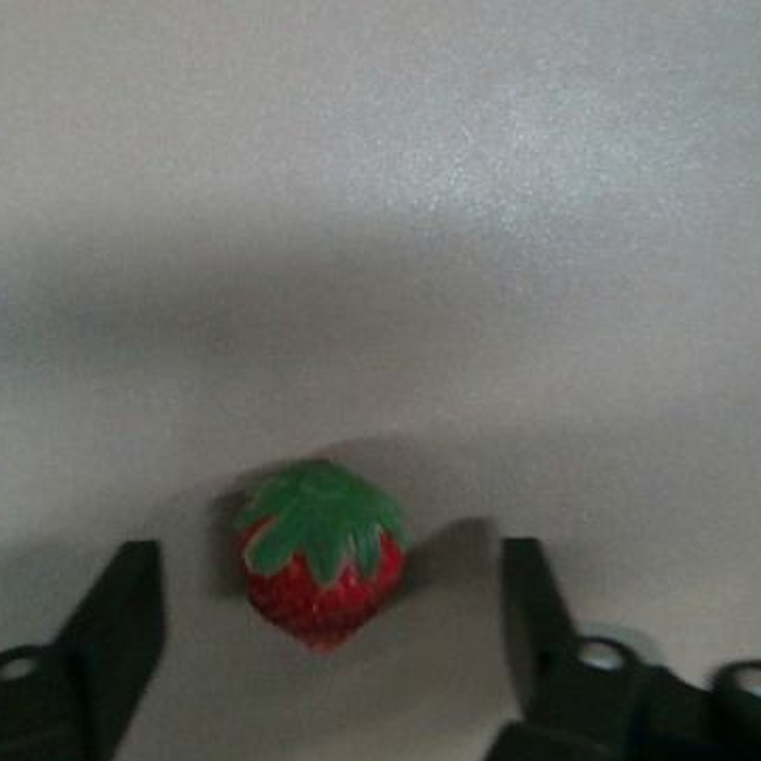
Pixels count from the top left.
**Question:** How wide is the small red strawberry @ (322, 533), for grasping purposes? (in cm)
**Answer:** 3.1cm

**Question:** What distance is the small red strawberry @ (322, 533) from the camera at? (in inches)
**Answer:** 5.7in

